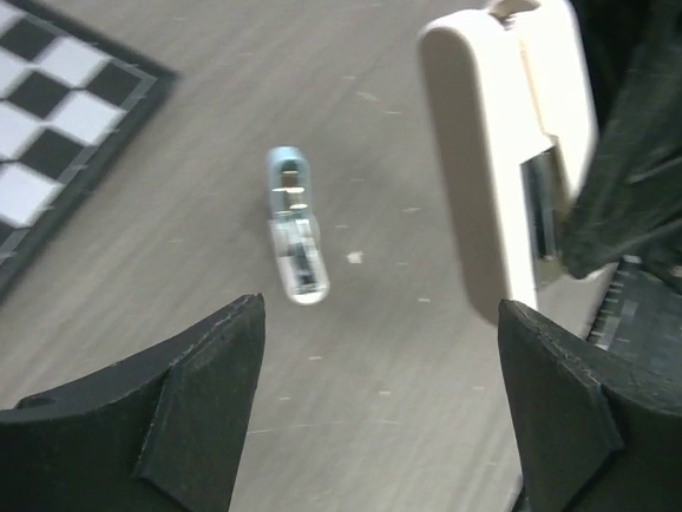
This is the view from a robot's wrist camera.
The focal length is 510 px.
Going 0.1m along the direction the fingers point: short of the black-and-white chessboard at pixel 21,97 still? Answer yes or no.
yes

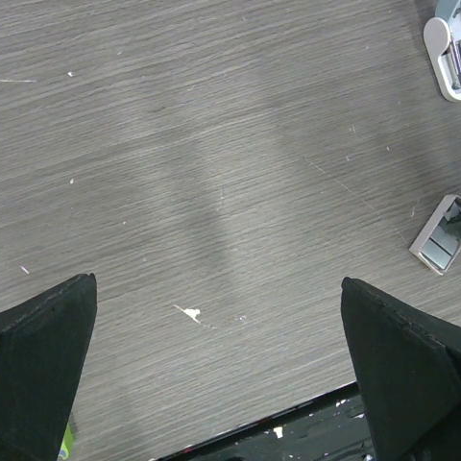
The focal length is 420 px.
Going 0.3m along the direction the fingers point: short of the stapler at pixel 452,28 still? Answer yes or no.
no

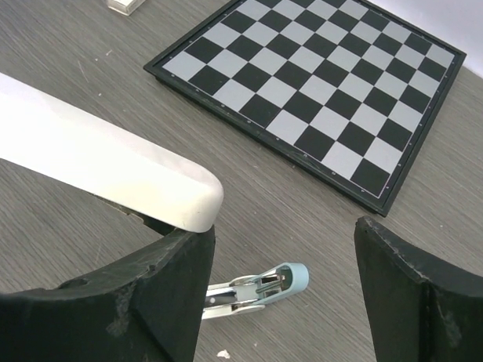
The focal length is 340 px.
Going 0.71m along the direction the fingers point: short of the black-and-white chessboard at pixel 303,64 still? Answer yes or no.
no

